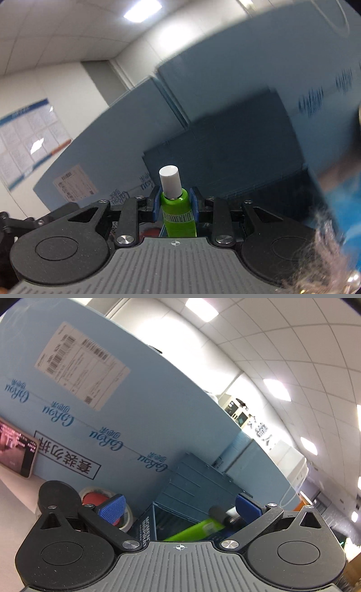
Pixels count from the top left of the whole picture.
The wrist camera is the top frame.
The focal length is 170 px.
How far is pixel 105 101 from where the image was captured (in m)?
2.963

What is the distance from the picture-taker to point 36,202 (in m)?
1.315

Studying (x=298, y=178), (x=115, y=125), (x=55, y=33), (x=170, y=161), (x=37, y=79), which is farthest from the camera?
(x=37, y=79)

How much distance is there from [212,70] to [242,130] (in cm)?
7.8

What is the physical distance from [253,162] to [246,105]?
6.7 cm

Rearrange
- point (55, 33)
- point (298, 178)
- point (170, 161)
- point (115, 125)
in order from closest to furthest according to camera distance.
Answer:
1. point (298, 178)
2. point (170, 161)
3. point (115, 125)
4. point (55, 33)

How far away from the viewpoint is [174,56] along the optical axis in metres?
0.179

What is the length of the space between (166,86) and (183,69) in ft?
0.095

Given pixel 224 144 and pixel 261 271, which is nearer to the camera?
pixel 261 271

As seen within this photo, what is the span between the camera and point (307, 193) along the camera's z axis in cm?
16.3

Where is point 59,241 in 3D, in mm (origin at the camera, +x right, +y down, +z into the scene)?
(-45, 35, 48)

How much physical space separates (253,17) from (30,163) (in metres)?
2.166

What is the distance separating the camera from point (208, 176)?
0.688ft

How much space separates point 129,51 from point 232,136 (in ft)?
13.875

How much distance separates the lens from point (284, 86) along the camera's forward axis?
0.548 ft

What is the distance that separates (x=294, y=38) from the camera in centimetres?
13.7

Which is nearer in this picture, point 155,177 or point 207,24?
point 155,177

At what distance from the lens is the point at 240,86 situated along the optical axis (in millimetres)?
179

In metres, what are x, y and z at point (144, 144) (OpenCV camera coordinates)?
(-0.046, -0.010, 0.259)

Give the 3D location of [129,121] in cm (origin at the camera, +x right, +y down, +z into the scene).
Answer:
(-6.7, -4.3, 24.6)

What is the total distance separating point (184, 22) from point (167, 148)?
12.598ft

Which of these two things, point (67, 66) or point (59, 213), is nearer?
point (59, 213)

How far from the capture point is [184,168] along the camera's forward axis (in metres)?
0.222
